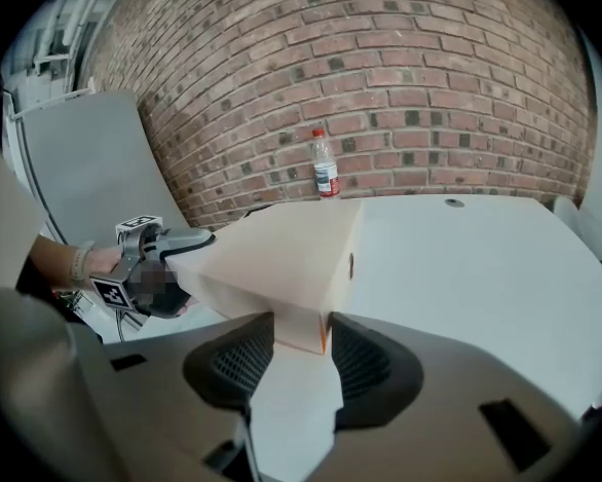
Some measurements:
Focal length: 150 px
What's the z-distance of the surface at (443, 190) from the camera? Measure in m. 0.391 m
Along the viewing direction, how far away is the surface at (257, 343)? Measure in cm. 8.3 cm
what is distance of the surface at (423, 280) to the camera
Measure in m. 0.216 m
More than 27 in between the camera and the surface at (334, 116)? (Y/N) N
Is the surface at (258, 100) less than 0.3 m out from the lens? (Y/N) N
